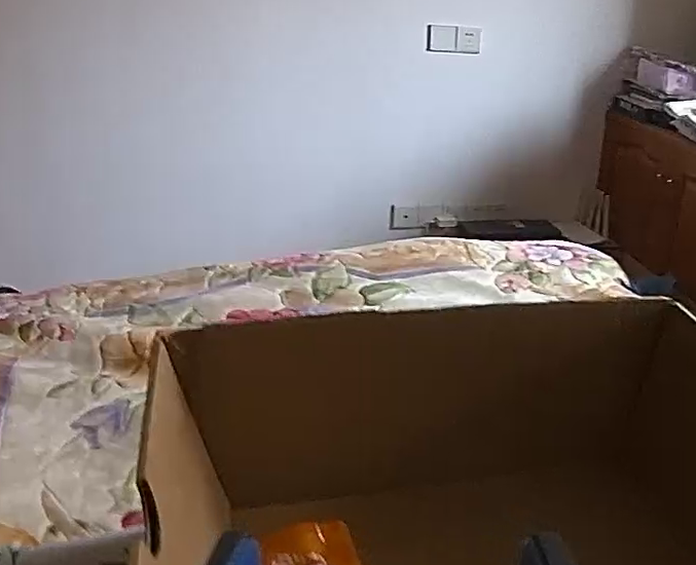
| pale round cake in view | N |
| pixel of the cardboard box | [606, 412] |
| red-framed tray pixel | not in the image |
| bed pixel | [30, 412] |
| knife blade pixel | knife blade not found |
